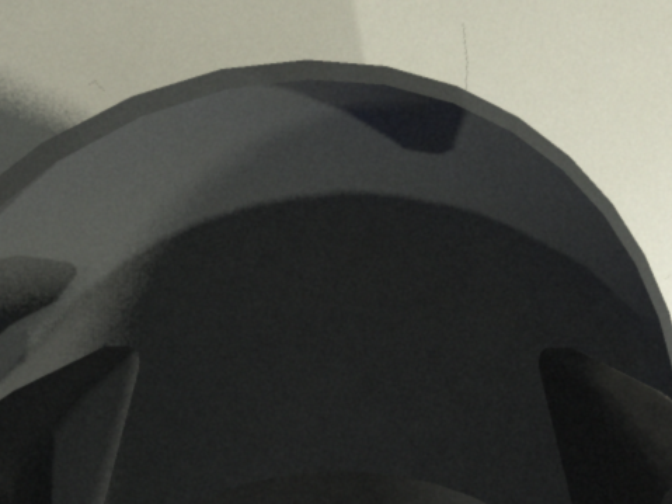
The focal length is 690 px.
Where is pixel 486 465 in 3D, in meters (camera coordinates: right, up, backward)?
(0.039, -0.055, -0.176)

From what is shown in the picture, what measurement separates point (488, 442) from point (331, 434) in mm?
40

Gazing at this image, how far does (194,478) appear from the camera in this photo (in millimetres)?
164

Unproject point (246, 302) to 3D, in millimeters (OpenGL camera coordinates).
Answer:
(-22, -12, -167)

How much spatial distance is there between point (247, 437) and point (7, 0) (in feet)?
0.36

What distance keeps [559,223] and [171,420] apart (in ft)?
0.32

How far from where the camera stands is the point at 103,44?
15.7 centimetres

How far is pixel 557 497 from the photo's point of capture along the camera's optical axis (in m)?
0.17

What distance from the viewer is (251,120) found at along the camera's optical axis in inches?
4.81

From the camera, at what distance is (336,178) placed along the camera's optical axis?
0.15 meters

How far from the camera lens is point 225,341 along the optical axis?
16.6 centimetres

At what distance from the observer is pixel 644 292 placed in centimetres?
13.7

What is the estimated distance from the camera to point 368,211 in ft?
0.52

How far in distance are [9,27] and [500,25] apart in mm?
126
